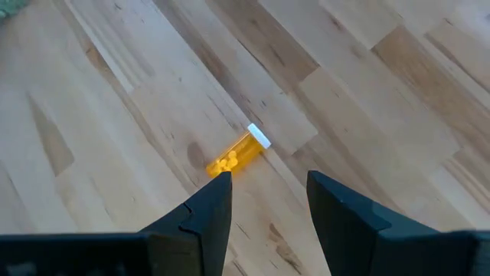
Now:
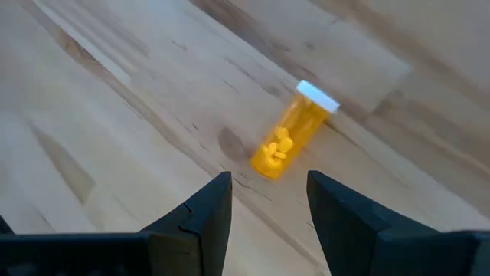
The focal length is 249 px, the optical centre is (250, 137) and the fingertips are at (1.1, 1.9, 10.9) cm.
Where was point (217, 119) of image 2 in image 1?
[190, 134]
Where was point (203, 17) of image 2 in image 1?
[199, 63]
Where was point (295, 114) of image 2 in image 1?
[243, 144]
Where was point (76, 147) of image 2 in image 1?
[67, 128]
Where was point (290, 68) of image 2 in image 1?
[248, 113]
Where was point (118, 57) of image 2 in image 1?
[128, 72]
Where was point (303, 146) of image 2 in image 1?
[243, 166]
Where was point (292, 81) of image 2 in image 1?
[246, 122]
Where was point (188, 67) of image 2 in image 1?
[179, 94]
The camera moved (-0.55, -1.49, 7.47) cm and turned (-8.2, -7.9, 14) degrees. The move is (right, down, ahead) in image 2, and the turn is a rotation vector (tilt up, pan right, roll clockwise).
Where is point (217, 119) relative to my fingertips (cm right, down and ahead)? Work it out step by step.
In image 1: (190, 134)
Lens distortion: small, but the point shifts too little to triangulate reliably
Depth by eye ≈ 18.5 cm
Right of the camera = (x − centre x) × depth / focal length = (217 − 250) × 18.5 / 249 = -2.5 cm
Down from the camera = (y − centre y) × depth / focal length = (119 − 137) × 18.5 / 249 = -1.3 cm
Offset = (right, down, depth) − fingertips = (-2.5, -1.3, 18.5) − (1.1, 1.9, 10.9) = (-3.6, -3.2, 7.6) cm
If I closed now, would that point be between the fingertips? no
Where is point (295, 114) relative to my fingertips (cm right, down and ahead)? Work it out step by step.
In image 1: (243, 144)
Lens distortion: small
With the camera's turn undone = (243, 144) rotated by (8.2, 7.9, -14) degrees = (275, 106)
Shift in x = 275 − 295 = -20 px
Pixels from centre = 275 − 250 = 25 px
Depth = (focal length × move right − pixels from centre × move ahead) / shift = (249 × (-0.55) − 25 × 7.47) / (-20) = (-136.95 − 186.75) / (-20) = -323.7 / (-20) = 16.2 cm
Right of the camera = (x − centre x) × depth / focal length = (295 − 250) × 16.2 / 249 = 2.9 cm
Down from the camera = (y − centre y) × depth / focal length = (114 − 137) × 16.2 / 249 = -1.5 cm
Offset = (right, down, depth) − fingertips = (2.9, -1.5, 16.2) − (1.1, 1.9, 10.9) = (1.8, -3.4, 5.3) cm
If I closed now, would that point be between the fingertips? no
